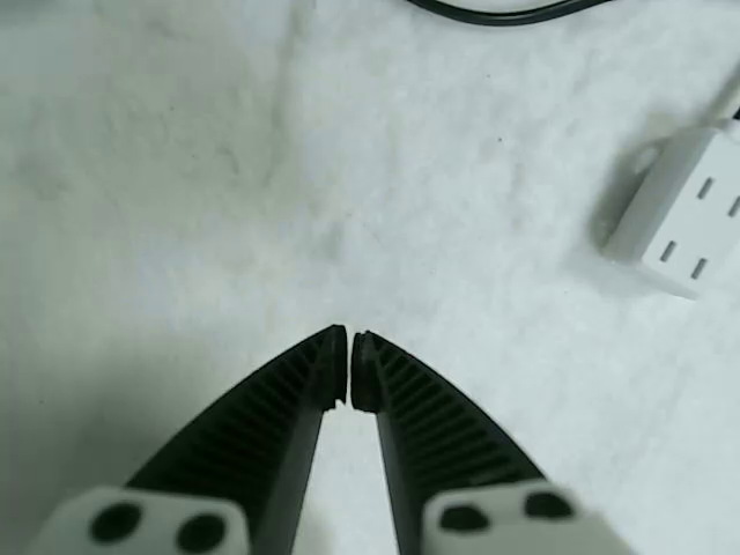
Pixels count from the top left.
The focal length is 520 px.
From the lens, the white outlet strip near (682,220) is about 6.4in away.
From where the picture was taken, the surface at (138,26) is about 6.5in away.
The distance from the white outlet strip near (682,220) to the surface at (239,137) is 5.6in.
